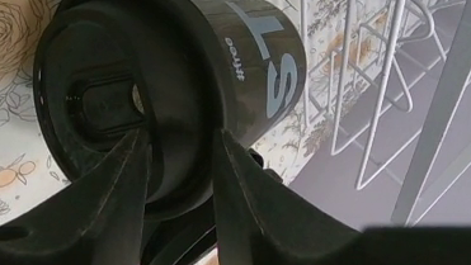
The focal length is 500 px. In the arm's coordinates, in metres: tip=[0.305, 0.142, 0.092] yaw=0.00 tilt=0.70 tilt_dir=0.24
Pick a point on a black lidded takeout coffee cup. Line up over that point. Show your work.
Black lidded takeout coffee cup: pixel (158, 84)
Where the gripper would land: (172, 134)
Gap right in the image ~ 0.002 m
Gap up in the image ~ 0.013 m
Image right, in the arm's axes = (cos(yaw), sin(yaw)) = (cos(0.00), sin(0.00)) = (1.000, 0.000)
Image up, in the arm's axes = (-sin(yaw), cos(yaw)) = (0.000, 1.000)
Move = gap right * image right + gap up * image up = 0.002 * (1.000, 0.000) + 0.013 * (0.000, 1.000) = (0.002, 0.013) m
Target = tip + move = (0.305, 0.142) + (0.002, 0.013) = (0.307, 0.155) m
Distance to move = sqrt(0.002**2 + 0.013**2) = 0.013 m
Lined up to begin with (within 0.02 m)? 0.013 < 0.02, so yes
